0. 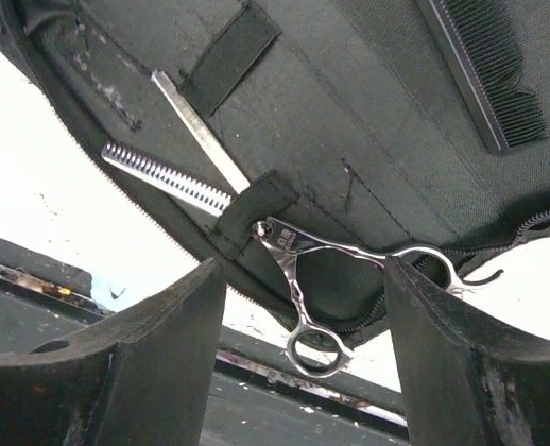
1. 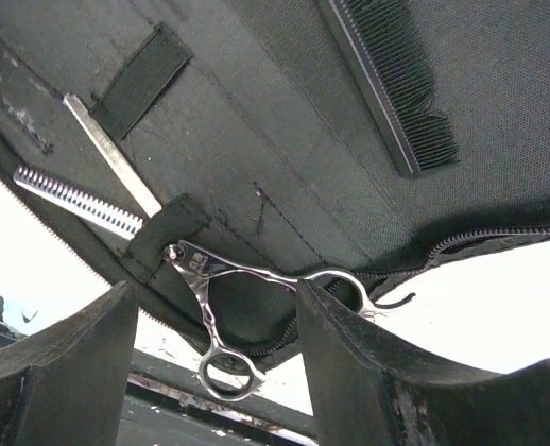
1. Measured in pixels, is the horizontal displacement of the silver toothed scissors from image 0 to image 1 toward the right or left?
Left.
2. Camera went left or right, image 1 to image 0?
Left.
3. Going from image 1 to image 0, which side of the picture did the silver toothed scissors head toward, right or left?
Right.
